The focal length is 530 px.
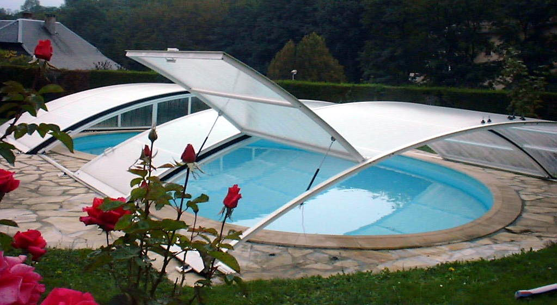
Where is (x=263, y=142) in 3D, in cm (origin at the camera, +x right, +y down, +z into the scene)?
(-41, -26, 1446)

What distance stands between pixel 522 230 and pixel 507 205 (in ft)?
3.91

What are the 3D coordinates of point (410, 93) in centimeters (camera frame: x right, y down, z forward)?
(419, -186, 1697)

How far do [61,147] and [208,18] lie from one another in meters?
25.6

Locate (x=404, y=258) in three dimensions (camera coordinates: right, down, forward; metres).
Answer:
(1.27, 1.08, 5.41)

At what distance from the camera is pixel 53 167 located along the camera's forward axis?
9.28 meters

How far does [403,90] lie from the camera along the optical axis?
17172 mm

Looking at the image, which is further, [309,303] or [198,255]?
[198,255]

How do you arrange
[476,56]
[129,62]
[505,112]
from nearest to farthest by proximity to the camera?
1. [505,112]
2. [476,56]
3. [129,62]

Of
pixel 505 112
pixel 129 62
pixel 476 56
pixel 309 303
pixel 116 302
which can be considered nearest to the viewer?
pixel 116 302

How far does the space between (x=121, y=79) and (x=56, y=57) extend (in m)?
14.5

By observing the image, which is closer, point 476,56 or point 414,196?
point 414,196

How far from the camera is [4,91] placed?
1.84m

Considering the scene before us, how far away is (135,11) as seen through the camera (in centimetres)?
3622

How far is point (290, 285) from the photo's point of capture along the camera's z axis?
14.2 ft

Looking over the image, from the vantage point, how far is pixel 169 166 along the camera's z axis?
1.93 metres

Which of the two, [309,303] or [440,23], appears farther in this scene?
[440,23]

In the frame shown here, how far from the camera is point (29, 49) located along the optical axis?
29.1m

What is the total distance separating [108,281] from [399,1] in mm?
27216

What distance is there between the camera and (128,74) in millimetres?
18672

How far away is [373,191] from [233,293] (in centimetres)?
646

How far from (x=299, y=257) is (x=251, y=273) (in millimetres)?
679

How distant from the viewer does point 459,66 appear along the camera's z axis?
25.2 metres
